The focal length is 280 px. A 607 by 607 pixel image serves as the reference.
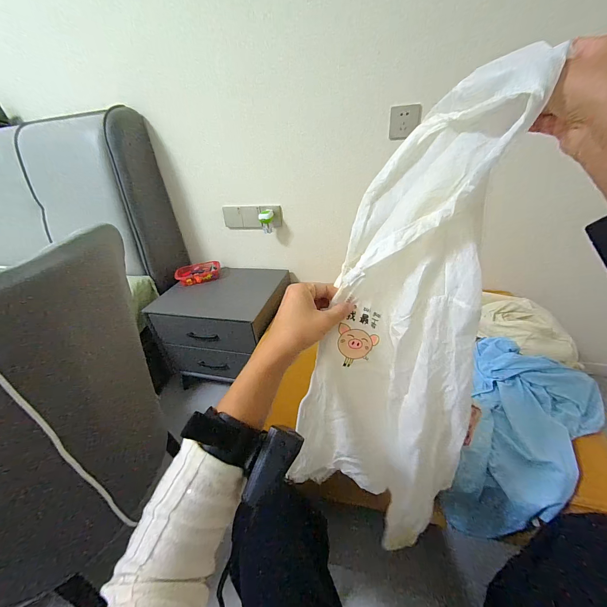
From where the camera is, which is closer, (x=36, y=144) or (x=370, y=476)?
(x=370, y=476)

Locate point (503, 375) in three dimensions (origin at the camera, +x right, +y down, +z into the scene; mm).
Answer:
(488, 174, 690)

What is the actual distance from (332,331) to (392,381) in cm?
9.8

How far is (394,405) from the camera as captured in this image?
0.368 metres

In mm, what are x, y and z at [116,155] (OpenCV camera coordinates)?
(-646, -512, 978)

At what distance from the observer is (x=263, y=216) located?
105.9 centimetres

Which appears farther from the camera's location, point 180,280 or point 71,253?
point 180,280

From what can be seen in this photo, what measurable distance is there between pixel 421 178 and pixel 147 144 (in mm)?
1160

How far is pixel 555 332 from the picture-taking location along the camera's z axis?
2.413 feet

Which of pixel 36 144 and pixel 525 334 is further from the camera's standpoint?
pixel 36 144

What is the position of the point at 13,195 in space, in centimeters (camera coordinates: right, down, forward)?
(-132.3, -49.5, 129.5)

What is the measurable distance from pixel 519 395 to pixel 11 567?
106.1 centimetres

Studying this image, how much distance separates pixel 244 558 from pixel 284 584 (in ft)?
0.237

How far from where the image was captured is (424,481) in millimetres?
386

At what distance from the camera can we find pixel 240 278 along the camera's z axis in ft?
4.284

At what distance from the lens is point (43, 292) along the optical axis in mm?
344

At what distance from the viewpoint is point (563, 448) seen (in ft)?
1.739

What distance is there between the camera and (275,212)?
1.120 metres

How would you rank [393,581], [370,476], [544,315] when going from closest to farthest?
[370,476], [393,581], [544,315]

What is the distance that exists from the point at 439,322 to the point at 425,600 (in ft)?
2.387

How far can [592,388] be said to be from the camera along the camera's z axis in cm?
62.2

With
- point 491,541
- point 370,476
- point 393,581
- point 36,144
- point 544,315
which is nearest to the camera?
point 370,476

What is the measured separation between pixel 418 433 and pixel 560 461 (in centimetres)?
38.7
